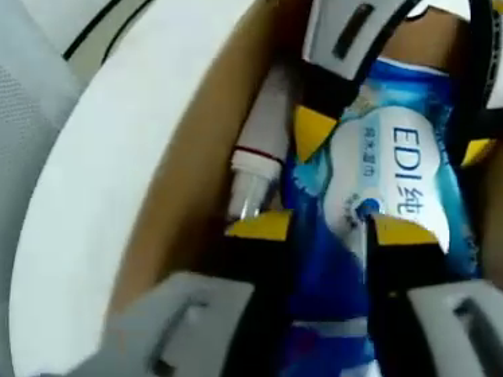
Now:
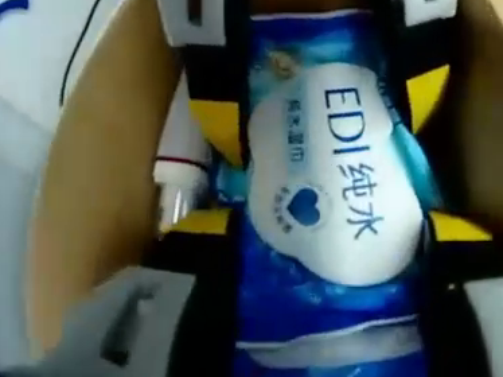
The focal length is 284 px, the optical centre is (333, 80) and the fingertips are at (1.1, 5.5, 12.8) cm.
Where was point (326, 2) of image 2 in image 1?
[416, 57]
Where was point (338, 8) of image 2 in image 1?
[423, 65]
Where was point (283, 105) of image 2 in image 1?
[361, 130]
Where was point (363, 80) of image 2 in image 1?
[423, 125]
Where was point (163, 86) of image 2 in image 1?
[255, 81]
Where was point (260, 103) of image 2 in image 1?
[344, 123]
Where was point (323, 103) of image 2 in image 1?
[392, 136]
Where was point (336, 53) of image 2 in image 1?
[410, 100]
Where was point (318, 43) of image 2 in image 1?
[397, 88]
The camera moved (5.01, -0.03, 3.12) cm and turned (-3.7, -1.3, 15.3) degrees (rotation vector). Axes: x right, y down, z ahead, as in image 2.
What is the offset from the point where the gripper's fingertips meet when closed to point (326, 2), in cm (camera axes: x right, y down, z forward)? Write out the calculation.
Same point in image 1: (416, 57)
Lens distortion: small
With the camera's turn undone = (416, 57) rotated by (3.7, 1.3, -15.3) degrees = (412, 16)
Disparity in x = 412 - 326 = 86 px
Pixels from centre = 412 - 333 = 79 px
Depth = (focal length × move right - pixels from centre × move ahead) / disparity = (284 × 5.01 - 79 × 3.12) / 86 = (1422.84 - 246.48) / 86 = 1176.36 / 86 = 13.7 cm
Right of the camera ≈ -0.4 cm
Down from the camera ≈ -3.9 cm
Offset = (right, down, depth) - fingertips = (-0.4, -3.9, 13.7) - (1.1, 5.5, 12.8) = (-1.5, -9.4, 0.9) cm
Would closing now pinch that exact spot? no
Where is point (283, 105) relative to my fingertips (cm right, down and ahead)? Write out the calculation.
Same point in image 1: (361, 130)
Lens distortion: small
With the camera's turn undone = (361, 130) rotated by (3.7, 1.3, -15.3) degrees = (377, 102)
Disparity in x = 377 - 283 = 94 px
Pixels from centre = 377 - 333 = 44 px
Depth = (focal length × move right - pixels from centre × move ahead) / disparity = (284 × 5.01 - 44 × 3.12) / 94 = (1422.84 - 137.28) / 94 = 1285.56 / 94 = 13.7 cm
Right of the camera = (x - centre x) × depth / focal length = (283 - 333) × 13.7 / 284 = -2.4 cm
Down from the camera = (y - centre y) × depth / focal length = (105 - 80) × 13.7 / 284 = 1.2 cm
Offset = (right, down, depth) - fingertips = (-2.4, 1.2, 13.7) - (1.1, 5.5, 12.8) = (-3.5, -4.3, 0.9) cm
Would closing now pinch that exact spot? no
